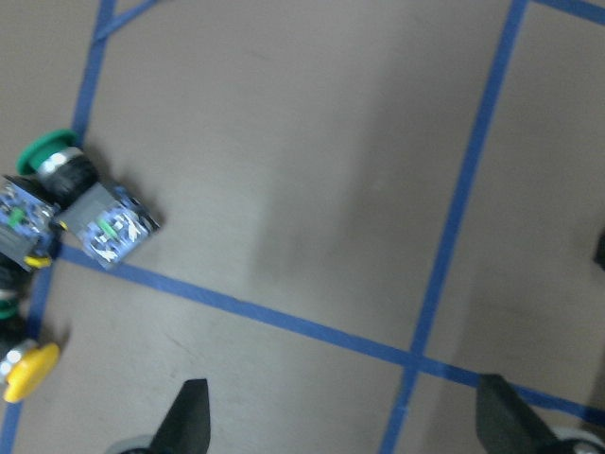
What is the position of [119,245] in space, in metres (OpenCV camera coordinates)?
(-0.106, 0.009, 0.250)

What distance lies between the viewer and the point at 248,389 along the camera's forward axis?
0.943 ft

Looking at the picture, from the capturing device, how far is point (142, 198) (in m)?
0.28

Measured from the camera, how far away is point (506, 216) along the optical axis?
0.28 meters

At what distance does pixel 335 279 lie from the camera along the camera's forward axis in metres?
0.28

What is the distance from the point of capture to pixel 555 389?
0.946 ft

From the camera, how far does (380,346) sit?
0.937ft

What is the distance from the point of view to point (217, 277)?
28.1cm

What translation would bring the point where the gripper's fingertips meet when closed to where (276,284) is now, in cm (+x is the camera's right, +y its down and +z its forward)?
(-3.1, -2.2, 12.1)

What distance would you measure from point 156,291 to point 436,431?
0.674 feet

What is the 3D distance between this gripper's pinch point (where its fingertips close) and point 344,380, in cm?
13.5

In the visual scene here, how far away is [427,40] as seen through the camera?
0.27 m

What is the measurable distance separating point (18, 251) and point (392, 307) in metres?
0.23

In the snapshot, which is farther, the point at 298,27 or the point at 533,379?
the point at 533,379

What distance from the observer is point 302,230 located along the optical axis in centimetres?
27.9

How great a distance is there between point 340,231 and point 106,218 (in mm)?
139

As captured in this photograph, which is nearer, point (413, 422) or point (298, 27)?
point (298, 27)

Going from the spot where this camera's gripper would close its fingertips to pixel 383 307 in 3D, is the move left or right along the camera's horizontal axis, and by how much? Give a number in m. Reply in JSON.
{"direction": "right", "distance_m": 0.038}

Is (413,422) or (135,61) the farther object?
(413,422)

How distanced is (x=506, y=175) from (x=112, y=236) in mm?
240

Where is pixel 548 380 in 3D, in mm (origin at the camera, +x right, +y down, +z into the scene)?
(160, 100, 288)

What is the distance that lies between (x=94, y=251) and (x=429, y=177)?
0.21 meters

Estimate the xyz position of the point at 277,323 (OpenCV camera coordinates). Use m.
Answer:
(-0.018, 0.062, 0.284)

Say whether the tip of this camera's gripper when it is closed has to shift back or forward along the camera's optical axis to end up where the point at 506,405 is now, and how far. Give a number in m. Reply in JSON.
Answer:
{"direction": "back", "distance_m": 0.038}

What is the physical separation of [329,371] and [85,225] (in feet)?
0.57
